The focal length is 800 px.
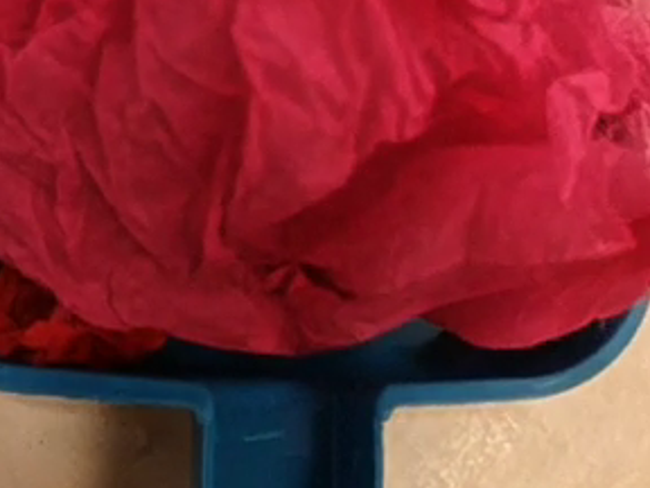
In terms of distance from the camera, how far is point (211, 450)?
0.085 meters

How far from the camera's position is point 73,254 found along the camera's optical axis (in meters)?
0.070

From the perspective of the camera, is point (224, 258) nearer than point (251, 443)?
Yes

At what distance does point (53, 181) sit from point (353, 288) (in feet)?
0.090

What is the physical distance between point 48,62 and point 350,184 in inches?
1.04

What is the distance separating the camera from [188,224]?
67 millimetres

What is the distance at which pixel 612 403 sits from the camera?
0.427ft

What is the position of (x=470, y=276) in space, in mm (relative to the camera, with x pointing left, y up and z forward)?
(-12, -3, 64)

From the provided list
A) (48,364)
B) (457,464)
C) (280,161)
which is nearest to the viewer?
(280,161)

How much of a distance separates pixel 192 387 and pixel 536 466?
6.5cm

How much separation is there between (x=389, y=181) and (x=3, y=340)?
4.8cm

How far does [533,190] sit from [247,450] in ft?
0.154

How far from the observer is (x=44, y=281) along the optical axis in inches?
2.78

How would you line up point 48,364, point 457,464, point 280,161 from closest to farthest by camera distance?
point 280,161
point 48,364
point 457,464

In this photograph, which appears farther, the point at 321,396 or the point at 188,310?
the point at 321,396

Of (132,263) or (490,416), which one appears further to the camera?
(490,416)

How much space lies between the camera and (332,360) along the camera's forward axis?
96mm

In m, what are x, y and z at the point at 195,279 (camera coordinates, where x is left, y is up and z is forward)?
(0.012, -0.003, 0.071)

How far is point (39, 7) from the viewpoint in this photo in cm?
6.1

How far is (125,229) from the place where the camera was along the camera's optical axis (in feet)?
0.223

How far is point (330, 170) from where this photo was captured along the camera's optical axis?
6.1cm

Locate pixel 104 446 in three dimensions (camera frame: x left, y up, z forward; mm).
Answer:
(29, -27, 100)

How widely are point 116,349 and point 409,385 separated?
34 millimetres
